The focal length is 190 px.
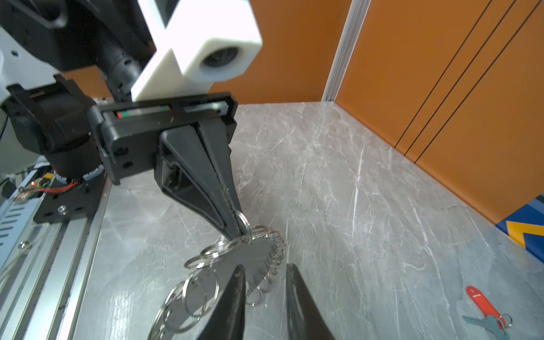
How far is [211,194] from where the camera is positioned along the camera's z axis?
123mm

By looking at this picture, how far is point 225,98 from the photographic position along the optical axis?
0.165 metres

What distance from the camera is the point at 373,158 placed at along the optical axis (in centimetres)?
51.7

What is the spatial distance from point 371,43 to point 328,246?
0.651 metres

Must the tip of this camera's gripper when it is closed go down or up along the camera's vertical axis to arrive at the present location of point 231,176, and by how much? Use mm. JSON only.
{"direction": "up", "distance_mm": 42}

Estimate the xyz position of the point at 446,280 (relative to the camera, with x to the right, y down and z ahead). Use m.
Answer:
(0.282, 0.170, 0.297)

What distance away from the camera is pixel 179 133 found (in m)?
0.122

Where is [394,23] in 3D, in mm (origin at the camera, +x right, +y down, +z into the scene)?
(382, -389, 565)

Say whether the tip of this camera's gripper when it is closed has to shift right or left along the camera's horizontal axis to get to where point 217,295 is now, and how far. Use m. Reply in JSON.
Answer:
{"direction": "left", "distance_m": 0.032}

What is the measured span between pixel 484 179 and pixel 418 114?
204 millimetres

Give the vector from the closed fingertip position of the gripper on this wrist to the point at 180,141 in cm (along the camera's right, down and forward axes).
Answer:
(-5.3, -6.4, 2.7)

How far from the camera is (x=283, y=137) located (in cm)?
53.1

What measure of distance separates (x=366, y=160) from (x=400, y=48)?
0.338 metres

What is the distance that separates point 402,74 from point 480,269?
0.480 meters

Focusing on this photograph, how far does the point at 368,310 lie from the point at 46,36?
1.380 ft

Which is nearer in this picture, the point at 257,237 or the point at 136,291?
the point at 257,237

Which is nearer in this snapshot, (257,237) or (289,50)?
(257,237)

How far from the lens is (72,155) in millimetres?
299

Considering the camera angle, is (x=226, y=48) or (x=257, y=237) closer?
(x=226, y=48)

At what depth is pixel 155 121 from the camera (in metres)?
0.118

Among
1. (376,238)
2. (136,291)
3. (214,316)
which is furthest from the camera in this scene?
(376,238)

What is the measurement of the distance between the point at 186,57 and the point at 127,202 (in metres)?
0.326

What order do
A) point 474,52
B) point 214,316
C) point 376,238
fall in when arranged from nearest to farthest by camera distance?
point 214,316
point 376,238
point 474,52

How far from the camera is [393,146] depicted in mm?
616

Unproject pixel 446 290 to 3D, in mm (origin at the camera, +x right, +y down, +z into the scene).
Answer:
(270, 178, 285)

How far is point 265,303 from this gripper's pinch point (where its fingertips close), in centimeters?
18.8

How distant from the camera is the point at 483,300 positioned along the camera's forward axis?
11.01 inches
